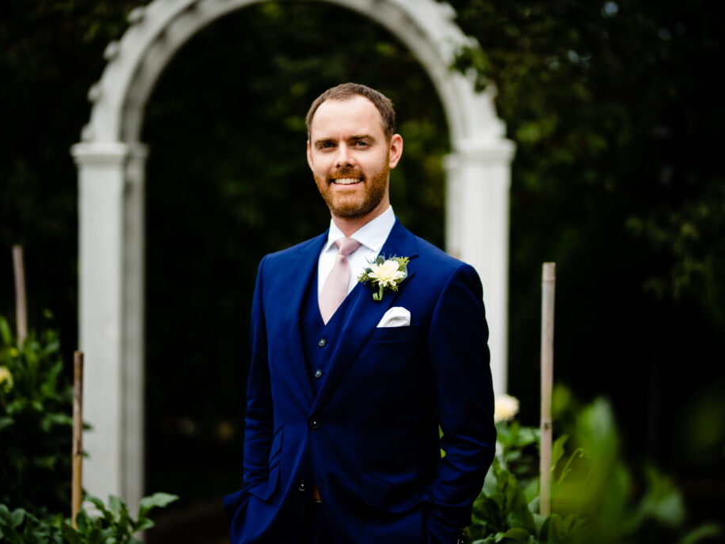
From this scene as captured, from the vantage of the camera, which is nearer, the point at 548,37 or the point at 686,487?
the point at 548,37

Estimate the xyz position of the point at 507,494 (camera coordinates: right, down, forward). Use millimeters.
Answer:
(451, 692, 2348)

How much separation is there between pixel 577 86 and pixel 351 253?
318 cm

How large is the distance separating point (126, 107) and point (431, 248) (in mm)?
2561

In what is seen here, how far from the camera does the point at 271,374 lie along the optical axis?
1.97m

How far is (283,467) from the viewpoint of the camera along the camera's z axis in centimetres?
190

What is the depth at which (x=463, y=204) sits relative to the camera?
3.97m

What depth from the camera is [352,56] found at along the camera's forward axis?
6050 millimetres

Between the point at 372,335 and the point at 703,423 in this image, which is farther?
the point at 703,423

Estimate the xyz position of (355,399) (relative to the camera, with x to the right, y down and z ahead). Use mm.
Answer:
(-17, 304, 1801)

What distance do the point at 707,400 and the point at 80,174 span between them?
490 cm

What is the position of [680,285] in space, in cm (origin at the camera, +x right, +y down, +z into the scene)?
(190, 8, 452)

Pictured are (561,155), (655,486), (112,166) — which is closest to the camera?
(655,486)

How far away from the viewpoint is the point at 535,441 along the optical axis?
2723 millimetres

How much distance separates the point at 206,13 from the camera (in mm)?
3918

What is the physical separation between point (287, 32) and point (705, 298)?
154 inches

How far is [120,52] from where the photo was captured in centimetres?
387

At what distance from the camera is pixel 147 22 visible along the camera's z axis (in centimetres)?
384

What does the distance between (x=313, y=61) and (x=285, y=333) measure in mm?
4230

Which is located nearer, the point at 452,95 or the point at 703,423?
the point at 452,95

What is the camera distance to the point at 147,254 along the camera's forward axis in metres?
6.54

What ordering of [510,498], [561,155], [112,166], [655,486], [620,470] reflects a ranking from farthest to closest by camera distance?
[561,155] > [112,166] > [510,498] > [655,486] > [620,470]

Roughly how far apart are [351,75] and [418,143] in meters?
1.22
